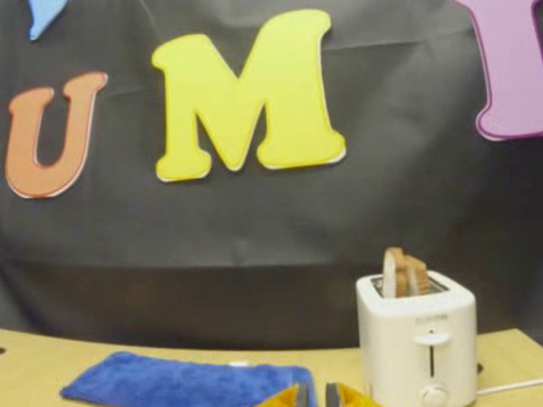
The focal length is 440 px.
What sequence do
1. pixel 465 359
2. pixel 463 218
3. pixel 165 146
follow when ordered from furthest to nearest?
pixel 165 146 → pixel 463 218 → pixel 465 359

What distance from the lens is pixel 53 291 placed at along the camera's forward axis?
89.4 cm

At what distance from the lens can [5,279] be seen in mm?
959

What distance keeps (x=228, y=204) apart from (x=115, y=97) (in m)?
0.369

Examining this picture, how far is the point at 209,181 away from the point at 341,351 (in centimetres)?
41.3

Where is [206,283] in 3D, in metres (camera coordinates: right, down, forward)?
(-0.117, 0.162, 0.774)

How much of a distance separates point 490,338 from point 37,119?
107.7cm

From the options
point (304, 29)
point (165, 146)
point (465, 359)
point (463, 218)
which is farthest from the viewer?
point (165, 146)

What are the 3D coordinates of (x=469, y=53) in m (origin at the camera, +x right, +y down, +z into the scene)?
(0.304, -0.273, 0.606)

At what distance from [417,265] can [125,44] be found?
773 mm

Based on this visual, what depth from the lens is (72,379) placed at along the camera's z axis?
2.110ft

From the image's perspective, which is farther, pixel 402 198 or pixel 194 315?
pixel 194 315

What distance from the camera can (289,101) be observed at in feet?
2.357

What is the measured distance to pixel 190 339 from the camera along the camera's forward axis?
0.815m

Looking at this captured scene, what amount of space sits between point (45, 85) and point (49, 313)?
608 millimetres

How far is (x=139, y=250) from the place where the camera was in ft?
2.662

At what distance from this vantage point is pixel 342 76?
0.688 meters

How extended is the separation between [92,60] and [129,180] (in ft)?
1.124

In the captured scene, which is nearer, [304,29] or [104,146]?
[304,29]

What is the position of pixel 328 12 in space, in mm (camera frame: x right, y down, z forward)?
(92, -383, 703)

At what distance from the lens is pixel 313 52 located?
2.317ft

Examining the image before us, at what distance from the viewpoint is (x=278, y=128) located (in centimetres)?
72.5
